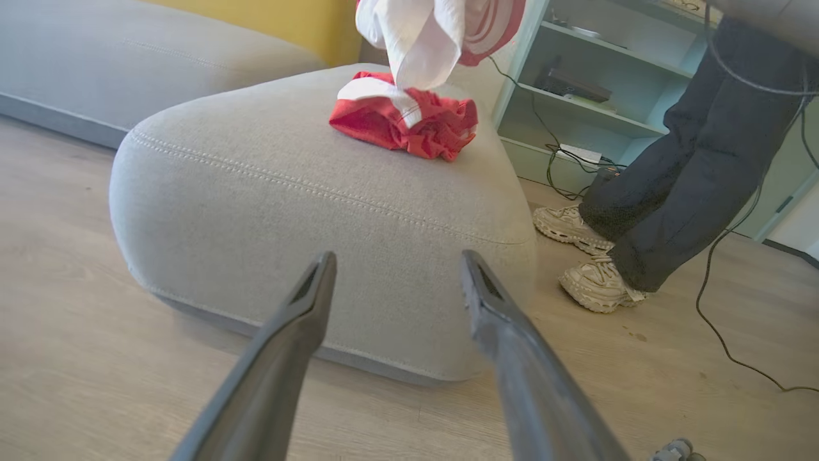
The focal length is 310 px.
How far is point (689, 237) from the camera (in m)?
0.719
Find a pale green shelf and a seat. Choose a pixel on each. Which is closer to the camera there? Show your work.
Pale green shelf: at (589, 77), depth ≈ 150.7 cm
Seat: at (287, 211), depth ≈ 36.3 cm
Compare the depths: 36.3 < 150.7
Closer to the camera: seat
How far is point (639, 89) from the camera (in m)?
1.503
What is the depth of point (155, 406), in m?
0.422
